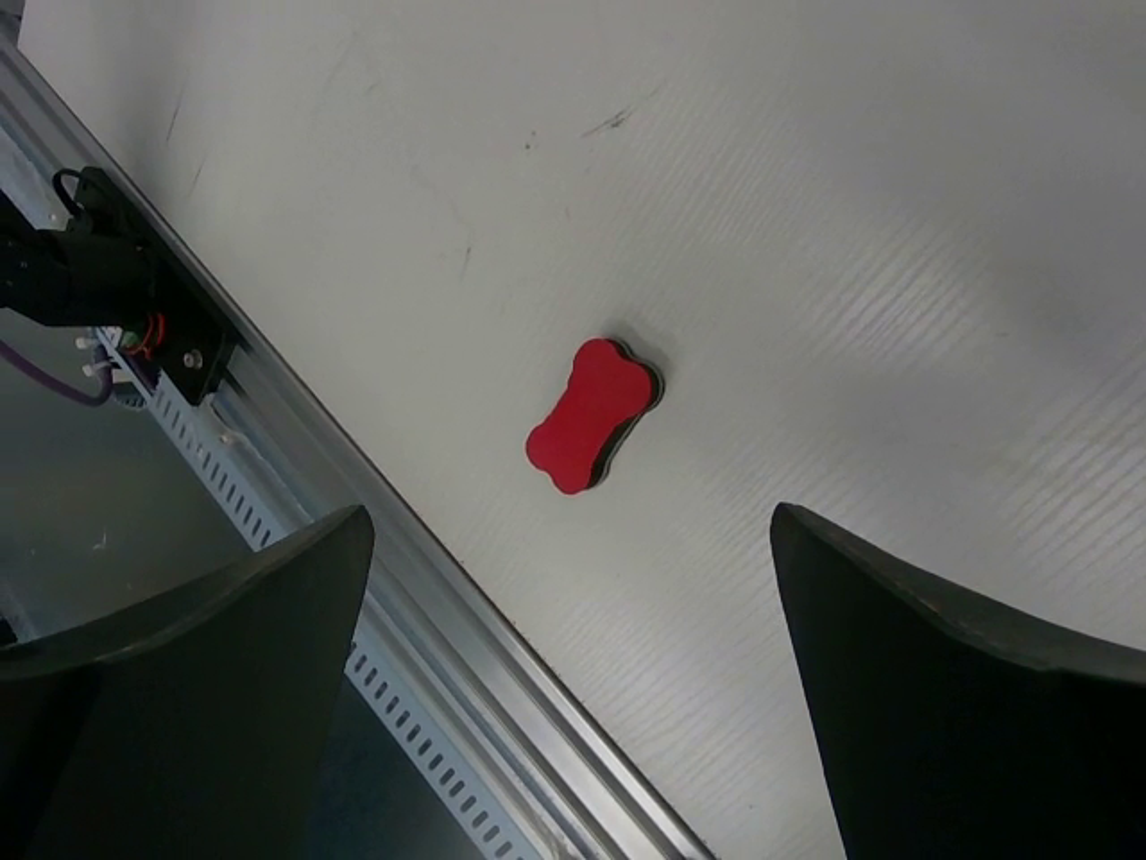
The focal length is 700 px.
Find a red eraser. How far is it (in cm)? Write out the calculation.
Pixel: (611, 389)
Endpoints: (548, 473), (633, 355)
Size in pixels = √((633 - 548)² + (473 - 355)²) = 145 px
Actual size ≈ 7.0 cm
Distance = focal length · actual size / size in pixels = 700 · 7.0 / 145 = 33.8 cm
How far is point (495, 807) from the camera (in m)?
0.403
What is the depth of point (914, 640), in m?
0.088
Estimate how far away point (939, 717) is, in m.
0.082
